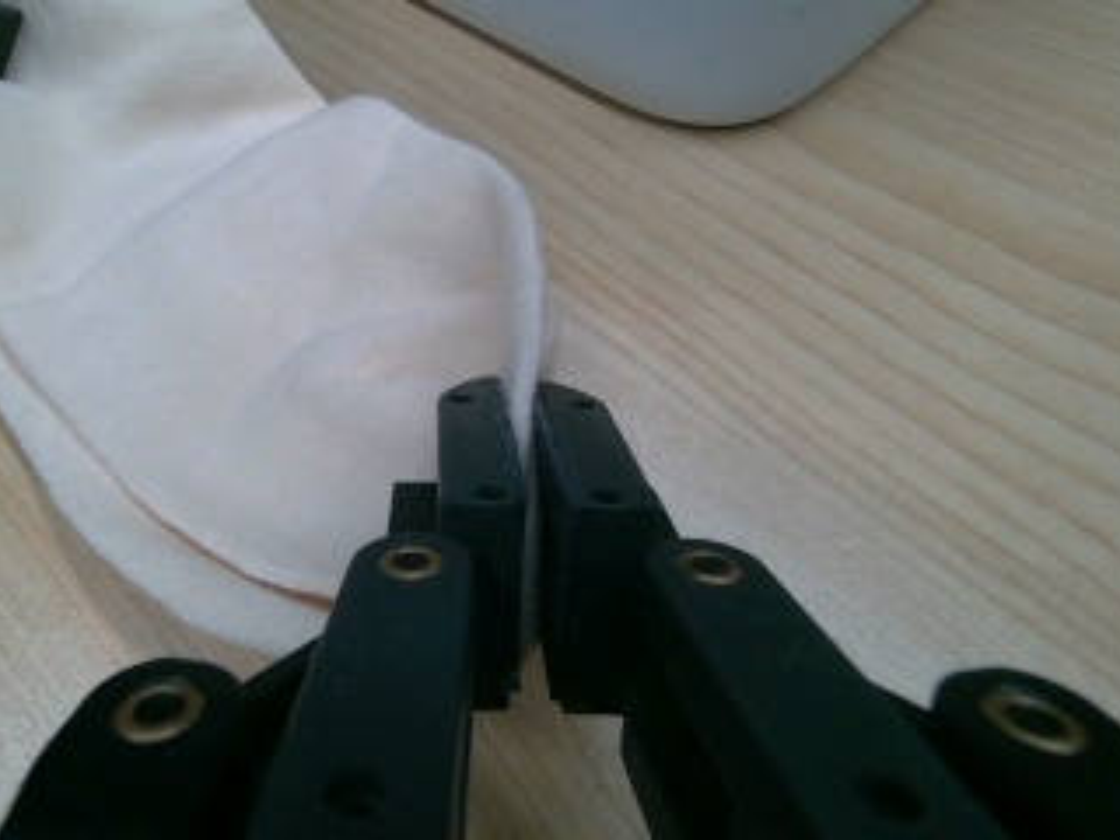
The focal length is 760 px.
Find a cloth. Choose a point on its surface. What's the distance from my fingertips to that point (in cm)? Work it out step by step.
Where the fingertips would meet: at (514, 463), depth ≈ 11.2 cm
Cloth: at (222, 264), depth ≈ 12.7 cm
Forward = object depth - fingertip depth = 12.7 - 11.2 = 1.5 cm
Right of the fingertips ≈ -4.8 cm
Down from the fingertips ≈ -3.2 cm
Straight-line distance = √(forward² + right² + down²) = √(1.5² + (-4.8)² + (-3.2)²) = 6.0 cm
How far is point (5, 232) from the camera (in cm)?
13.7
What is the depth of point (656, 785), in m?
0.069
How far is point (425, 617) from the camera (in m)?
0.063
